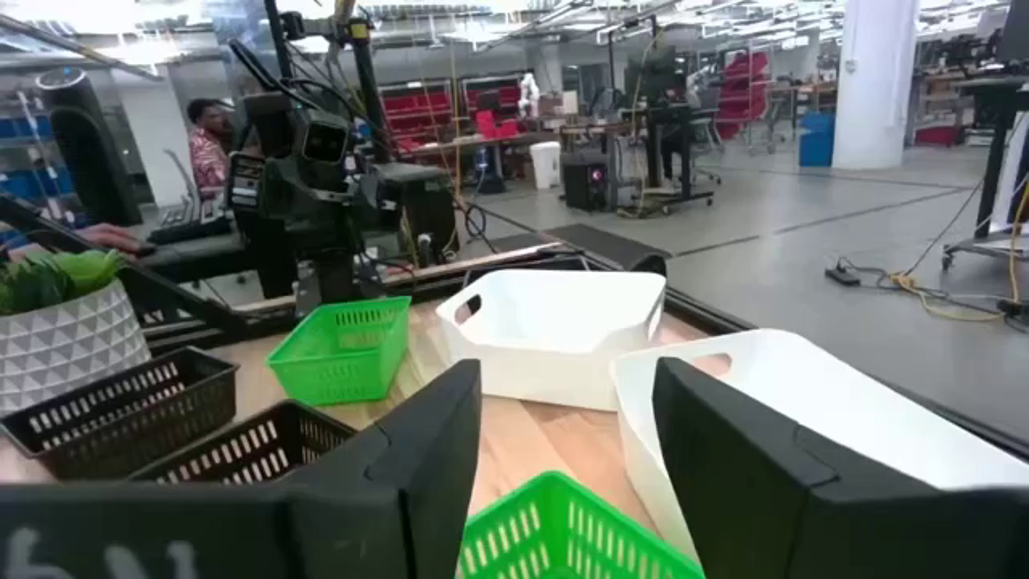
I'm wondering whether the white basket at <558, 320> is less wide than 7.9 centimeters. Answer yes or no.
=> No
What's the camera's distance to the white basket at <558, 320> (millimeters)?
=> Depth: 588 millimeters.
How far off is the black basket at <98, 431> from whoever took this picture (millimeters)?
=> That's 405 millimeters.
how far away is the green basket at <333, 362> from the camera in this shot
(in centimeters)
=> Its depth is about 49.0 centimeters.
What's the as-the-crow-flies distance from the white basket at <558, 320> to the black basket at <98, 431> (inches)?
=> Around 16.8 inches.
